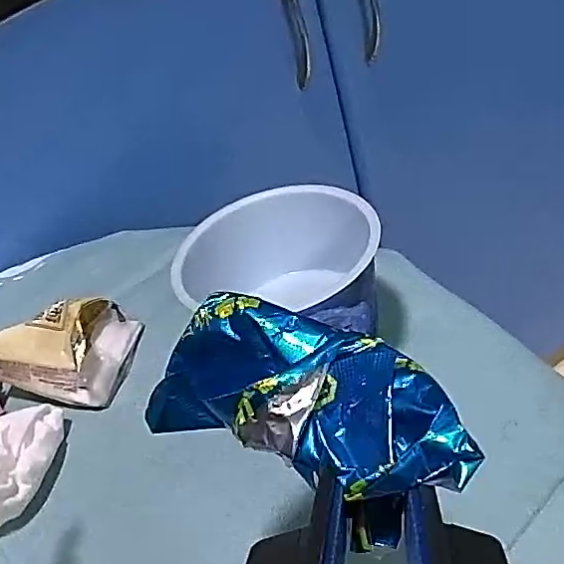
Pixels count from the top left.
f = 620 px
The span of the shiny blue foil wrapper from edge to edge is 0.032 metres.
